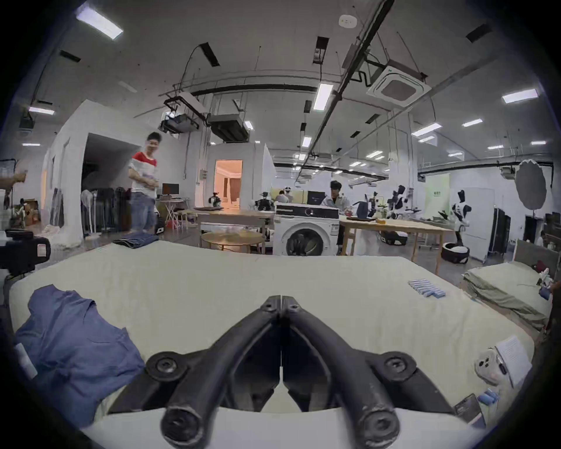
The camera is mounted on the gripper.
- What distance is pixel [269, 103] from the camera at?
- Roughly 619.3 cm.
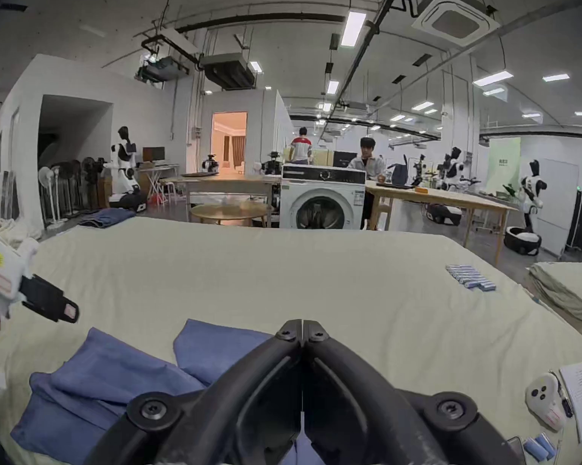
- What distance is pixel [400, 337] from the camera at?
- Roughly 35.9 cm.
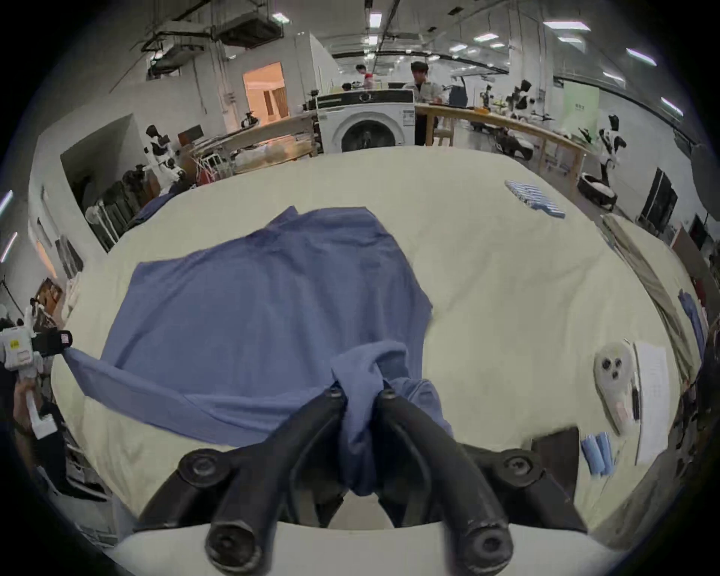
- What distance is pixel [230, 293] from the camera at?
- Roughly 30.5 cm.
